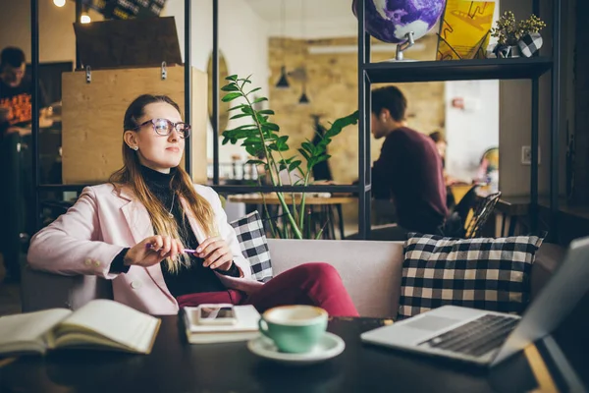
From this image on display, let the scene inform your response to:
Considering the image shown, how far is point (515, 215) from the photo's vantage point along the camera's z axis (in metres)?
3.14

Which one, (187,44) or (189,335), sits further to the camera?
(187,44)

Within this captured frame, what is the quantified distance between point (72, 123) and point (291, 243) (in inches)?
50.2

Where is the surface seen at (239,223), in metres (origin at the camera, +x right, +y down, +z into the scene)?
(-0.21, 0.10, 2.18)

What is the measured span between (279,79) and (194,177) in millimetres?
7120

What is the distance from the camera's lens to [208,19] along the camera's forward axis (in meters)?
6.52

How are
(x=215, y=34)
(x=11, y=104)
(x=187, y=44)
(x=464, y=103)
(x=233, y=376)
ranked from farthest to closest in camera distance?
(x=464, y=103), (x=11, y=104), (x=215, y=34), (x=187, y=44), (x=233, y=376)

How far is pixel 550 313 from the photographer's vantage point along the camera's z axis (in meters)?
1.04

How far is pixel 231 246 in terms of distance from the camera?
6.43ft

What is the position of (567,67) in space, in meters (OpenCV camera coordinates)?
(1.46, -0.69, 3.14)

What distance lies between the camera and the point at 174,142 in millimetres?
1972

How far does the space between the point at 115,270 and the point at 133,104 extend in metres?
0.65

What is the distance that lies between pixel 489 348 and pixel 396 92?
274 cm

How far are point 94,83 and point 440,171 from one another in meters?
1.93

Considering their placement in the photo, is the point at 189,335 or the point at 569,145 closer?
the point at 189,335

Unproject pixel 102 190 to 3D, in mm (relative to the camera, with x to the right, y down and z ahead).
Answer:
(-626, -21, 1915)

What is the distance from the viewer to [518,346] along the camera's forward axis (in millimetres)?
1012

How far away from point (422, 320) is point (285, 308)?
31cm

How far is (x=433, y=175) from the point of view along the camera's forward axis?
3318 millimetres

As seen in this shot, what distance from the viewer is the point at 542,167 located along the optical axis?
3375 mm

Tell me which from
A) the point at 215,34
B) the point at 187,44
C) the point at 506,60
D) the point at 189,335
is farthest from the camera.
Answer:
the point at 215,34

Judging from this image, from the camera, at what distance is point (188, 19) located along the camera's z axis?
8.14 ft

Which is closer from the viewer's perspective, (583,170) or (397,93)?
(583,170)
